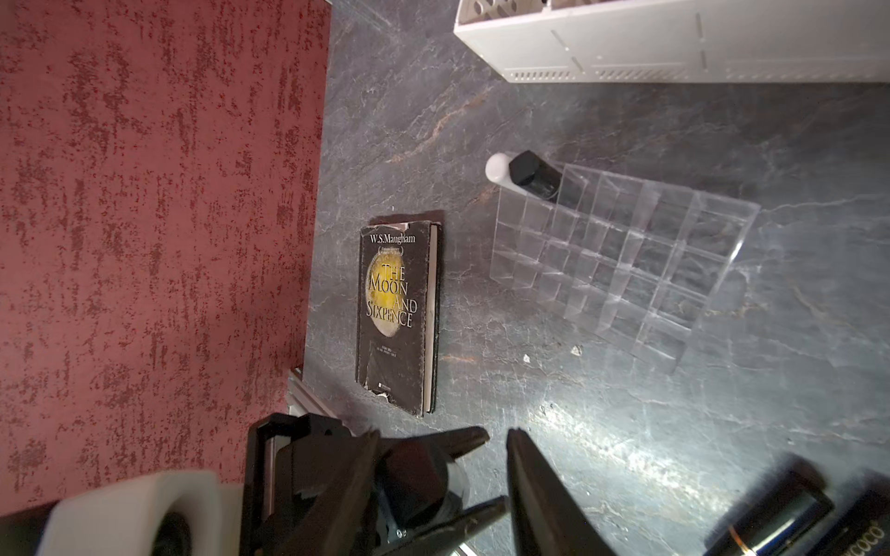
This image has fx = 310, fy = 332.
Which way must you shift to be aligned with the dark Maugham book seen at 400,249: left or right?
left
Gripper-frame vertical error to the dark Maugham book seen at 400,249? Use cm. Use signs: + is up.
-6.6
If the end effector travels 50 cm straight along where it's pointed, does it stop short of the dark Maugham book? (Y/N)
N.
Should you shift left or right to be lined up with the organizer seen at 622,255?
right
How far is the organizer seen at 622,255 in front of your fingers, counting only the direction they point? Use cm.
16.1
